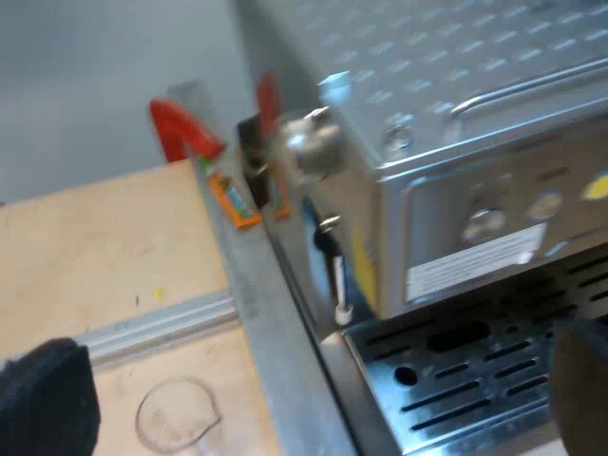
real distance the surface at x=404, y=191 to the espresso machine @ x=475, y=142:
3.1 cm
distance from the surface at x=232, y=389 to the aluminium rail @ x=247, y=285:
9.2 cm
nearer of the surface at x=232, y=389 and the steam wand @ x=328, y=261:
the steam wand @ x=328, y=261
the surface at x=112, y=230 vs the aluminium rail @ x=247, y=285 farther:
the surface at x=112, y=230
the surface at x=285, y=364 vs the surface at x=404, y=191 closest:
the surface at x=404, y=191
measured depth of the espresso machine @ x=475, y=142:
20.9 cm
